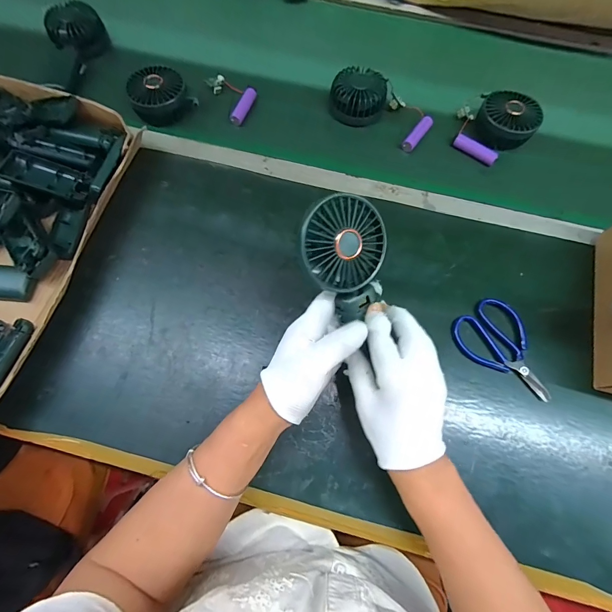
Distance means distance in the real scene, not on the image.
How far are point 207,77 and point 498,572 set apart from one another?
2.352ft

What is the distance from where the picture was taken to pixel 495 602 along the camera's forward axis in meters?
0.28

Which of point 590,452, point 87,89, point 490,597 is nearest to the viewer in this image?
point 490,597

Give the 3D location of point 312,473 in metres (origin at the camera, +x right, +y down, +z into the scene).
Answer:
(0.007, 0.182, 0.365)

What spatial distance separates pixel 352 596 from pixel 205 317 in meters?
0.31

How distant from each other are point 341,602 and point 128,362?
320 mm

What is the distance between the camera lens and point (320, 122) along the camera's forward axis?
22.46 inches

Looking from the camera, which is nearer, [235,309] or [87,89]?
[235,309]

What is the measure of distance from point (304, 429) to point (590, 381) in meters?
0.34

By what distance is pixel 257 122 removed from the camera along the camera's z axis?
56.2 cm

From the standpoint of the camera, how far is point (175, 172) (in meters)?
0.48

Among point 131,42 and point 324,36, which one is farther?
point 324,36

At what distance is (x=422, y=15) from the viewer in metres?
0.64

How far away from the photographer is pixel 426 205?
1.558 feet

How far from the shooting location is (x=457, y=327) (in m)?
0.41

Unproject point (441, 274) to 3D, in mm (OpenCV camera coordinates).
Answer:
(176, -41, 436)

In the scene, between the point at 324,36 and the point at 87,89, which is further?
the point at 324,36

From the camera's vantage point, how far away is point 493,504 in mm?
355

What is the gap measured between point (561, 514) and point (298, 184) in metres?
0.49

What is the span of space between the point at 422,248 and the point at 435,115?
0.26 meters

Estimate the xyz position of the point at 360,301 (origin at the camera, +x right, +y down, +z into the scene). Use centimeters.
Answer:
(5.4, -0.5, 33.3)

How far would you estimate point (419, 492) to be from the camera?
0.988ft

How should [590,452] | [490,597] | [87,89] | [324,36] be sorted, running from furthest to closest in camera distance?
1. [324,36]
2. [87,89]
3. [590,452]
4. [490,597]
